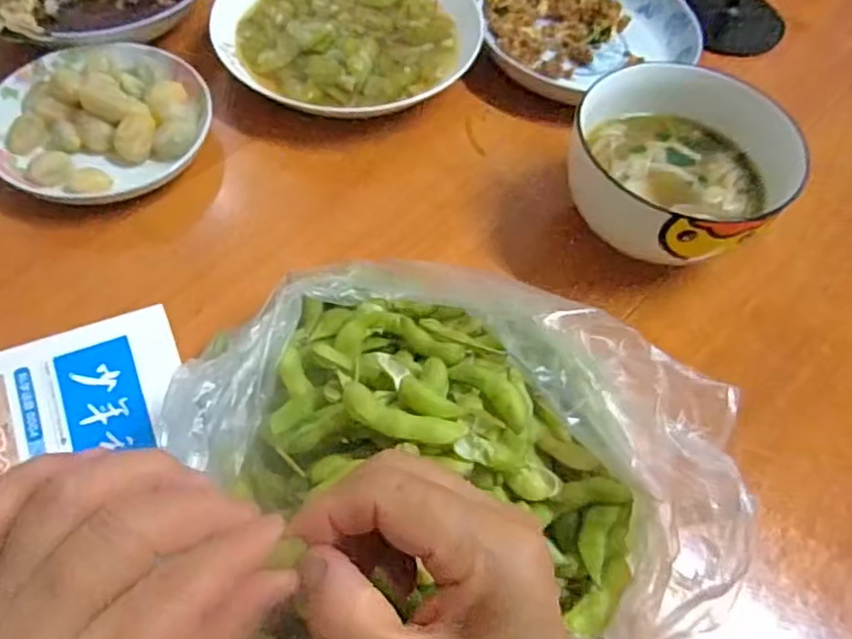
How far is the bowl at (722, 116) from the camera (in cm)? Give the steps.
Edges: (566, 164), (809, 164)
True size: about 16.0 cm
Size in the image = 809 - 566 = 243 px
Focal length: about 670 px
Distance from the camera = focal length * true size / size in the image = 670 * 16.0 / 243 = 44.1 cm
